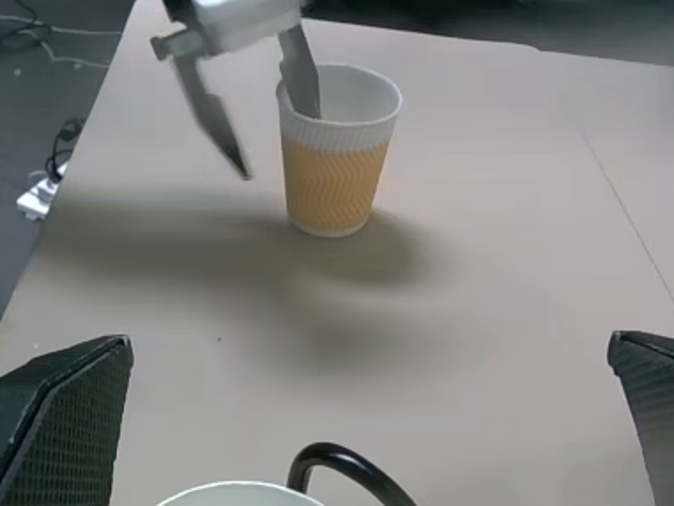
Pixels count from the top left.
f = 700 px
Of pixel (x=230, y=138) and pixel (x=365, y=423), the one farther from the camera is pixel (x=230, y=138).
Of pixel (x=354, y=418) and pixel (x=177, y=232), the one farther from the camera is pixel (x=177, y=232).
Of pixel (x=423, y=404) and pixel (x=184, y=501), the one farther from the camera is pixel (x=423, y=404).
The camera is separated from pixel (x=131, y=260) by 39 centimetres.
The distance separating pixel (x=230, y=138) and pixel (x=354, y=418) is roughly 17 centimetres.
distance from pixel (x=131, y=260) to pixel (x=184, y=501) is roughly 22 centimetres
